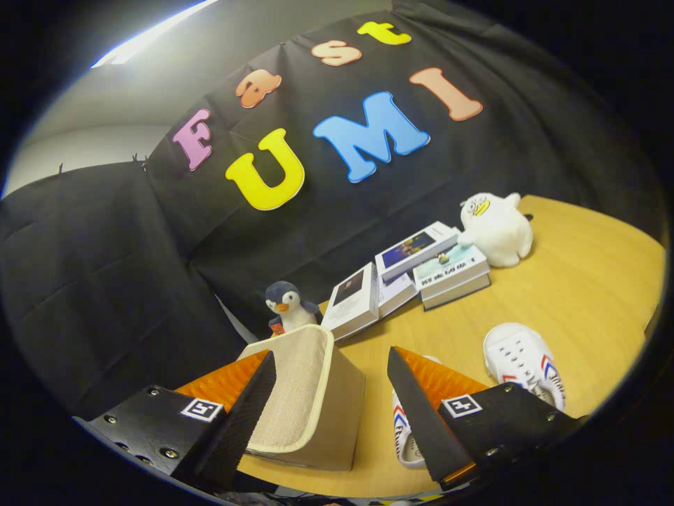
### Between the point at (x=192, y=267) and the small dark penguin plush @ (x=289, y=305), what's the distance, in cm?
74.1cm

### Which one is more in the foreground, the small dark penguin plush @ (x=289, y=305) or the white plush bird @ (x=496, y=228)?
The white plush bird

### The point at (x=378, y=191) and the point at (x=484, y=268): which is further from the camera?
The point at (x=378, y=191)

